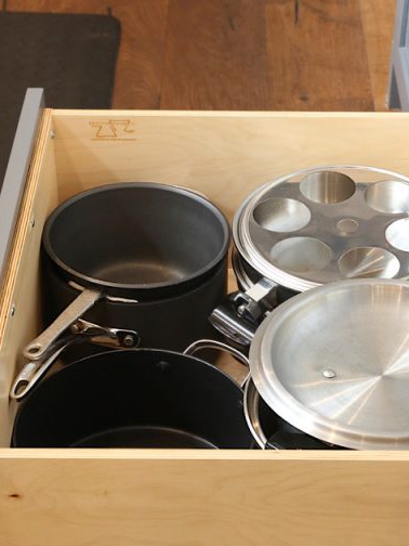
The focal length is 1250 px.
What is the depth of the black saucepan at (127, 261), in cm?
132.7
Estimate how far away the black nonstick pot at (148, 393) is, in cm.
121.6
